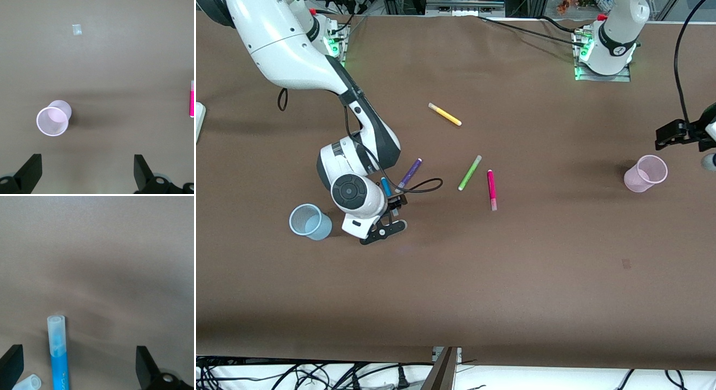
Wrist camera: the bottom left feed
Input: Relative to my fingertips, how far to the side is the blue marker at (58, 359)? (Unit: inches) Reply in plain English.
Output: The sideways correction needed to align the end effector with the blue marker at (58, 359) is 0.9in to the left.
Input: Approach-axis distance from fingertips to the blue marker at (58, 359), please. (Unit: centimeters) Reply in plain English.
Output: Only counting the approach direction, the blue marker at (58, 359) is forward of the fingertip plane by 1.2cm.
